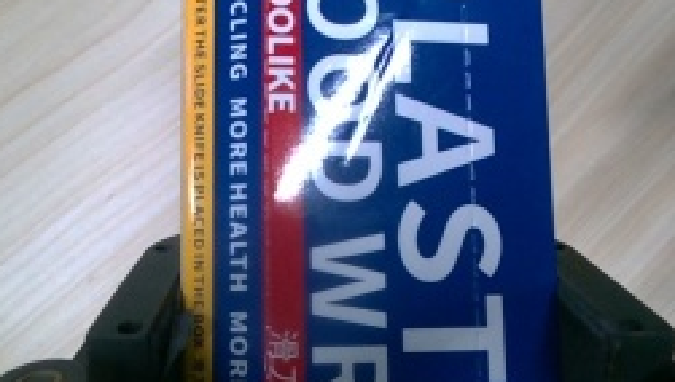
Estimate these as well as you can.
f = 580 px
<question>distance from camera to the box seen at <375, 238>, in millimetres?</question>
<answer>82 mm</answer>
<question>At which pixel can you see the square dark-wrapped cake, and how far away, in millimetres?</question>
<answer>no square dark-wrapped cake visible</answer>
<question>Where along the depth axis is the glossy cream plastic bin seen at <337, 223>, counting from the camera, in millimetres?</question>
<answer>not in this picture</answer>
